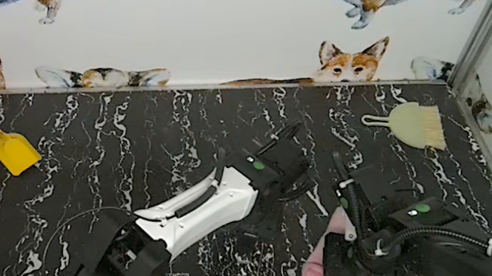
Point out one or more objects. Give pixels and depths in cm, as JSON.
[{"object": "yellow toy shovel", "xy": [14, 150], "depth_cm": 112.0}]
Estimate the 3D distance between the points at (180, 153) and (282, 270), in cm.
30.6
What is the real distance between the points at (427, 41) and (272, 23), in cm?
34.5
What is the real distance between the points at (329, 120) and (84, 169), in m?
0.517
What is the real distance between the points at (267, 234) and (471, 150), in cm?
51.5
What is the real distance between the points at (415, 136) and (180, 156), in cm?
47.9
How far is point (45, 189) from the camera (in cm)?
107.6
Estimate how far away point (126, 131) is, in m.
1.165
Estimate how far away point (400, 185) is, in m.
1.084
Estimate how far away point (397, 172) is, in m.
1.100
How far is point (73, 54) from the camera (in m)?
1.231
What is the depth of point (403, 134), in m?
1.154
